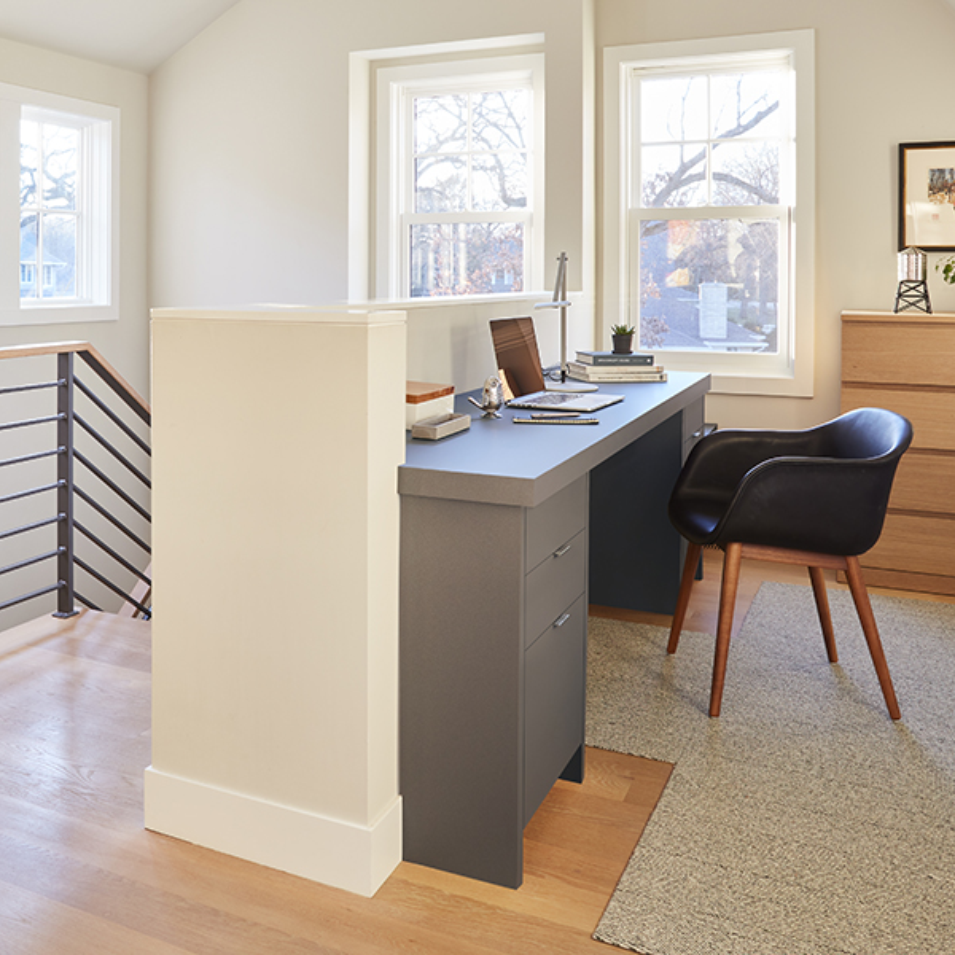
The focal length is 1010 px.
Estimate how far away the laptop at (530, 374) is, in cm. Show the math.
Endpoints: (492, 319), (599, 409)
Real size ≈ 39.5 cm
Size in pixels = √((599 − 492)² + (409 − 319)²) = 140 px
Depth = focal length × real size ÷ size in pixels = 1010 × 39.5 ÷ 140 = 285.0 cm
